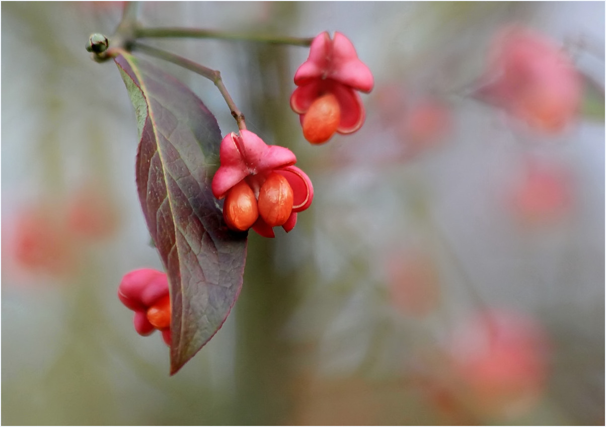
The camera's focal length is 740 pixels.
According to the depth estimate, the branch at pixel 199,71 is 10.4 cm from the camera.
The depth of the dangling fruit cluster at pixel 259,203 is 9.8 cm.
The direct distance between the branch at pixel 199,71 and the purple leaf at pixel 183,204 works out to 2.2 cm.
